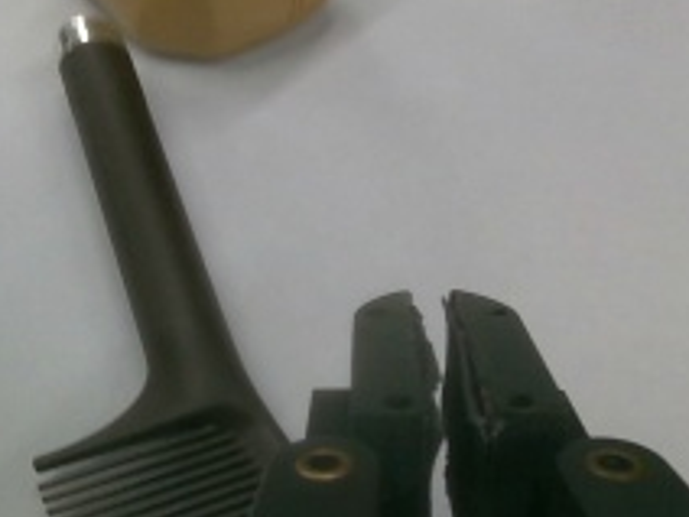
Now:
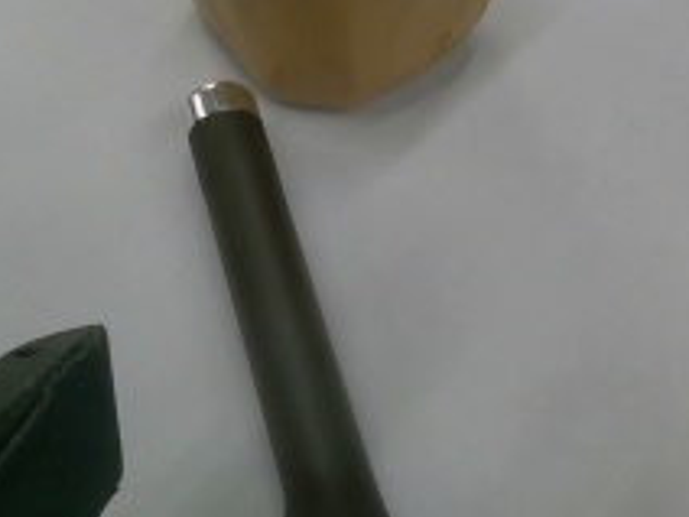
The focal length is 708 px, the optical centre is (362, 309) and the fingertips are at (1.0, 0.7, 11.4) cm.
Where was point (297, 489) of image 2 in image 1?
[157, 352]
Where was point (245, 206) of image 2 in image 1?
[110, 118]
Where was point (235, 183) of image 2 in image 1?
[101, 99]
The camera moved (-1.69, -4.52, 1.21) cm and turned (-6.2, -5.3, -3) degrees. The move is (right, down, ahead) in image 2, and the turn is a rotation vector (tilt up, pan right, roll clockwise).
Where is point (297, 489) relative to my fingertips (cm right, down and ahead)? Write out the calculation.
In image 1: (157, 352)
Lens distortion: small
Corrected for the turn = (157, 352) rotated by (6.2, 5.3, 3) degrees = (226, 266)
Parallax in y = 266 − 489 = -223 px
Pixels from centre = 266 − 309 = -43 px
Depth = (focal length × move down − pixels from centre × move ahead) ÷ parallax = (708 × (-4.52) − (-43) × 1.21) ÷ (-223) = (-3200.16 − (-52.03)) ÷ (-223) = -3148.13 ÷ (-223) = 14.1 cm
Right of the camera = (x − centre x) × depth ÷ focal length = (297 − 362) × 14.1 ÷ 708 = -1.3 cm
Down from the camera = (y − centre y) × depth ÷ focal length = (489 − 309) × 14.1 ÷ 708 = 3.6 cm
From the fingertips = (right, down, depth) − fingertips = (-1.3, 3.6, 14.1) − (1.0, 0.7, 11.4) = (-2.3, 2.9, 2.7) cm
Between the fingers? no
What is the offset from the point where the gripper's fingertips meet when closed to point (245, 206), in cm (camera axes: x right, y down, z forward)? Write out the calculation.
In image 1: (110, 118)
Lens distortion: small
Corrected for the turn = (110, 118) rotated by (6.2, 5.3, 3) degrees = (186, 28)
Parallax in y = 28 − 206 = -178 px
Pixels from centre = 28 − 309 = -281 px
Depth = (focal length × move down − pixels from centre × move ahead) ÷ parallax = (708 × (-4.52) − (-281) × 1.21) ÷ (-178) = (-3200.16 − (-340.01)) ÷ (-178) = -2860.15 ÷ (-178) = 16.1 cm
Right of the camera = (x − centre x) × depth ÷ focal length = (245 − 362) × 16.1 ÷ 708 = -2.7 cm
Down from the camera = (y − centre y) × depth ÷ focal length = (206 − 309) × 16.1 ÷ 708 = -2.3 cm
From the fingertips = (right, down, depth) − fingertips = (-2.7, -2.3, 16.1) − (1.0, 0.7, 11.4) = (-3.7, -3.0, 4.7) cm
Between the fingers? no
